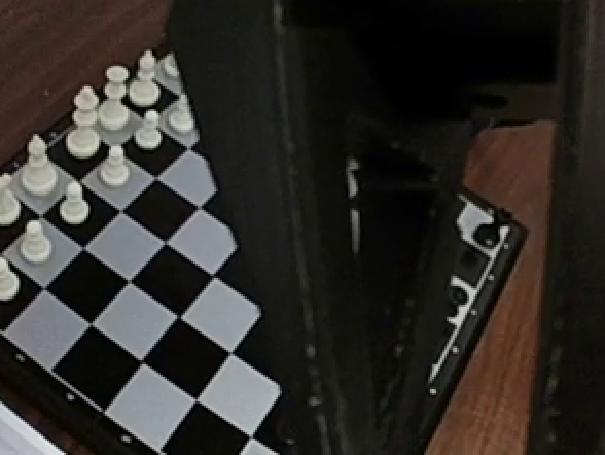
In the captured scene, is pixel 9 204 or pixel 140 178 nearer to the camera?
pixel 9 204

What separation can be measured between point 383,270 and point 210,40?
0.047 meters

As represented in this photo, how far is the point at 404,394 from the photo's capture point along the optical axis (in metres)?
0.106

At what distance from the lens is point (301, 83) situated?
0.081 meters

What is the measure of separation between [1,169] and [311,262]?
13.24 inches

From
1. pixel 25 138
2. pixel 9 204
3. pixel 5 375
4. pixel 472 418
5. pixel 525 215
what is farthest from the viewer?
pixel 525 215

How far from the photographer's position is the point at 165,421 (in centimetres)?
31.3

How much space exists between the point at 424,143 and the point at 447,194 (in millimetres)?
13

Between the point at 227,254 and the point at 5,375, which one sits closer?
the point at 5,375

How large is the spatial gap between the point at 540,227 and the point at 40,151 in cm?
33.9

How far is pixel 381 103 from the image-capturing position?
10.0 cm

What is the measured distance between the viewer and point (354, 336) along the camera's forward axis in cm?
9.2

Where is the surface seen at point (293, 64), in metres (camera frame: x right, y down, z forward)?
(-0.001, -0.019, 0.080)

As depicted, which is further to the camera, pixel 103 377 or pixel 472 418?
pixel 472 418

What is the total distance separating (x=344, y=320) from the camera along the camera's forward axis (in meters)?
0.089

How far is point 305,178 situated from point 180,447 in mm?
255

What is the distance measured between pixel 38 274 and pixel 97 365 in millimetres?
59

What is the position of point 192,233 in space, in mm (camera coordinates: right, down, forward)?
(-60, 3, 379)

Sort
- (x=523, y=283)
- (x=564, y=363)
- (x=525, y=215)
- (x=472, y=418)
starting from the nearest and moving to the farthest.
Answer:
1. (x=564, y=363)
2. (x=472, y=418)
3. (x=523, y=283)
4. (x=525, y=215)

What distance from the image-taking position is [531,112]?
0.390ft

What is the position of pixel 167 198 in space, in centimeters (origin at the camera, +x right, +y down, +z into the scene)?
(-7.6, -1.7, 38.9)

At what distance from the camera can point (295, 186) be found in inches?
3.23

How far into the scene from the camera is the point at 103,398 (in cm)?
31.1
